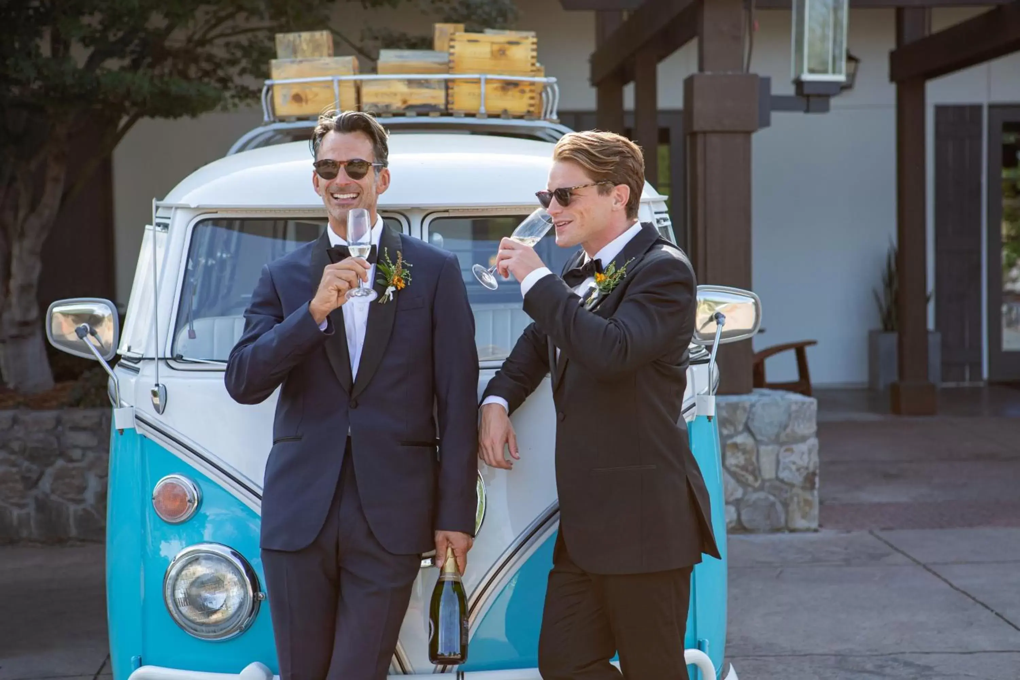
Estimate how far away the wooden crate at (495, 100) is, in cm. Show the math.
Edges: (448, 95), (542, 99)
Actual size: about 37.5 cm
Size in the image = sqrt((542 - 448)^2 + (99 - 95)^2) = 94 px
Focal length: about 1190 px
Distance from the camera = focal length * actual size / size in the image = 1190 * 37.5 / 94 = 474.7 cm
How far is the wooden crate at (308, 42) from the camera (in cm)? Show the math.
Edges: (275, 46), (333, 42)
Actual size: about 25.8 cm
Size in the image = sqrt((333 - 275)^2 + (46 - 42)^2) = 58 px
Distance from the camera = focal length * actual size / size in the image = 1190 * 25.8 / 58 = 529.3 cm
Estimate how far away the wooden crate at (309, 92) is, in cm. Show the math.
Edges: (272, 87), (356, 87)
Actual size: about 33.7 cm
Size in the image = 356 - 272 = 84 px
Distance from the camera = focal length * actual size / size in the image = 1190 * 33.7 / 84 = 477.4 cm
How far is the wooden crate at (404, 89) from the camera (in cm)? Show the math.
Edges: (360, 86), (446, 86)
Actual size: about 34.2 cm
Size in the image = 446 - 360 = 86 px
Distance from the camera = focal length * actual size / size in the image = 1190 * 34.2 / 86 = 473.2 cm
